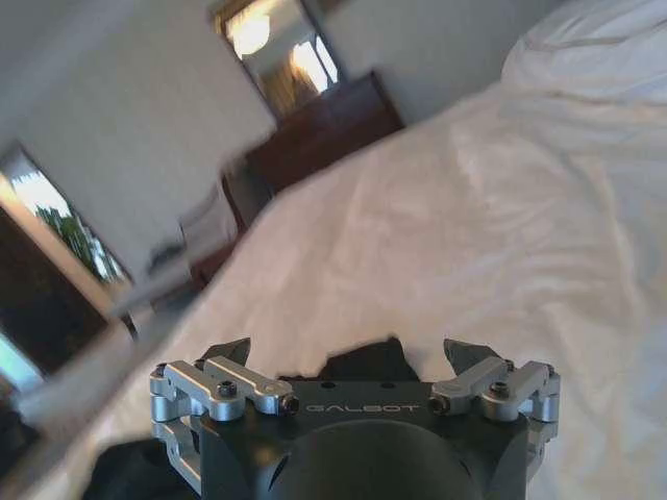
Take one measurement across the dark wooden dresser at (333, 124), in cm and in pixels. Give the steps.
Real span ≈ 111.7 cm
Edge pixels: (250, 168), (388, 97)
Span in the image = √((388 − 250)² + (168 − 97)²) = 155 px
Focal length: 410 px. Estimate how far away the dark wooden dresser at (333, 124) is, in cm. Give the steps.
Distance from the camera = focal length × real span ÷ span in the image = 410 × 111.7 ÷ 155 = 295.5 cm
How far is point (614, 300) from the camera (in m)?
0.33
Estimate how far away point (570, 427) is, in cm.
27.2
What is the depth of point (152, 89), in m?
3.38
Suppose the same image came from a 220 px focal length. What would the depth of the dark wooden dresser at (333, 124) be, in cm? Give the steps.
Distance from the camera = focal length × real span ÷ span in the image = 220 × 111.7 ÷ 155 = 158.5 cm
